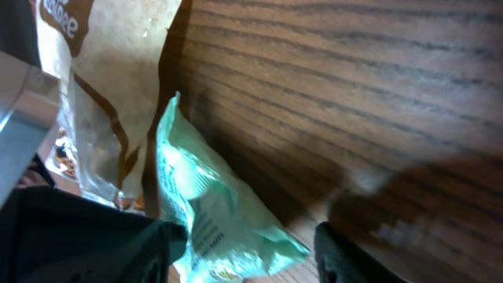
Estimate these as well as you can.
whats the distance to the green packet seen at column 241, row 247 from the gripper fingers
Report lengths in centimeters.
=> 0.7 cm.
